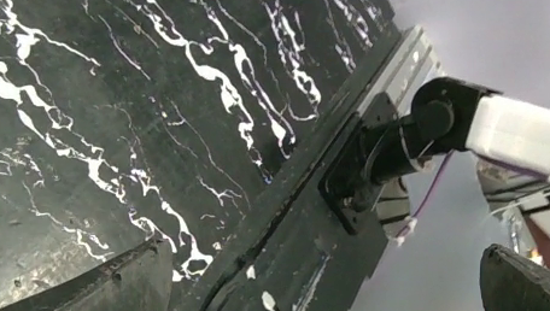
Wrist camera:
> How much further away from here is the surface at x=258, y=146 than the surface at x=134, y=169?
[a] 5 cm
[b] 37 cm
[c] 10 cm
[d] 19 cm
c
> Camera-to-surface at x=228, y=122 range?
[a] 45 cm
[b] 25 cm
a
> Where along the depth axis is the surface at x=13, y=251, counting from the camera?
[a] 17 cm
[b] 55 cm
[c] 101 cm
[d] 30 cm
d
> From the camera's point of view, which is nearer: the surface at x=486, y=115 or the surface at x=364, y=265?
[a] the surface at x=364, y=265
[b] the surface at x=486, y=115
b
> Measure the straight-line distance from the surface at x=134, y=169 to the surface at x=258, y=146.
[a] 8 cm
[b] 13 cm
b
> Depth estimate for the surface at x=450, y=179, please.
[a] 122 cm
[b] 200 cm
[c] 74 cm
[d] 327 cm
c
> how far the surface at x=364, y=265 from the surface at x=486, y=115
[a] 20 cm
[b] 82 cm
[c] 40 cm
a
